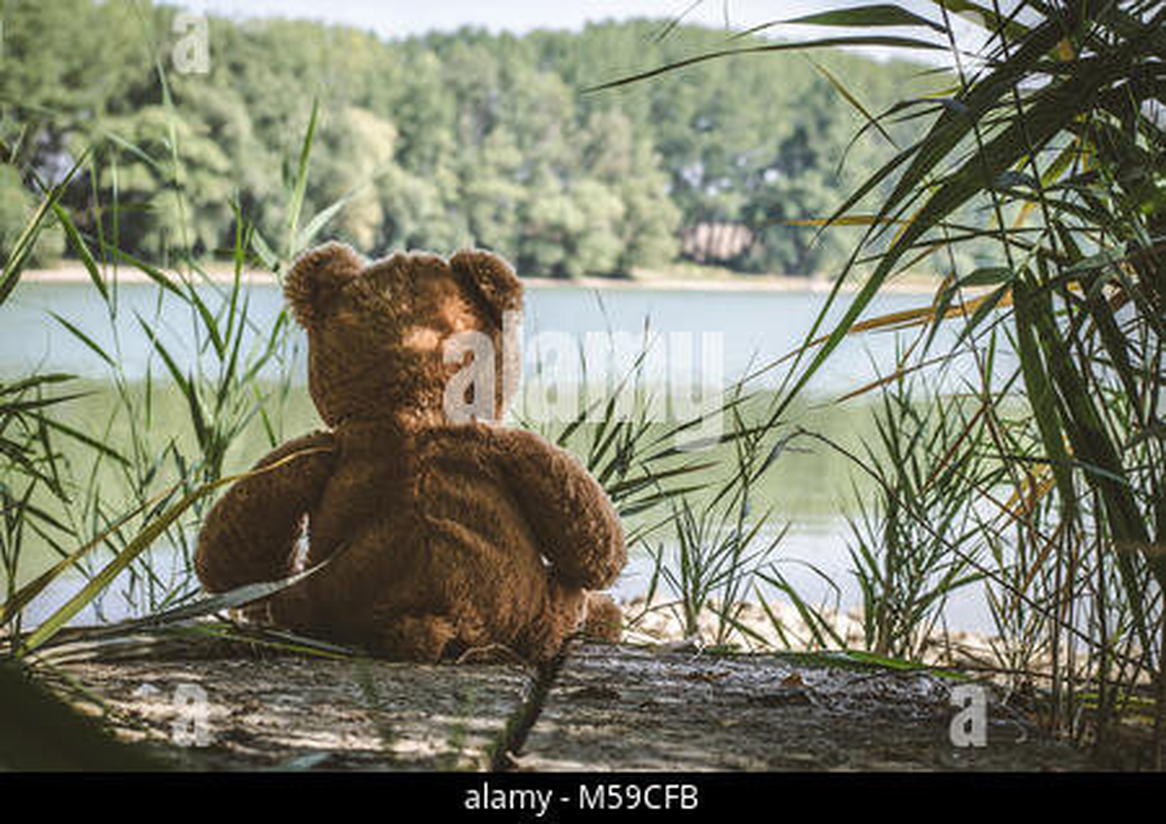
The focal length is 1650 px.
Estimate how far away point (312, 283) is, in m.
1.305
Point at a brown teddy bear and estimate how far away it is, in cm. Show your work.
Position in the image: (418, 478)
Edge pixels: (320, 250), (480, 649)
Apparent span = sqrt((480 - 320)^2 + (649 - 250)^2) = 430 px
Real span ≈ 33.0 cm
Depth = focal length * real span / apparent span = 1650 * 33.0 / 430 = 126.6 cm
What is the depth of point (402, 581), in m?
1.241
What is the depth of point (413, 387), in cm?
127.1
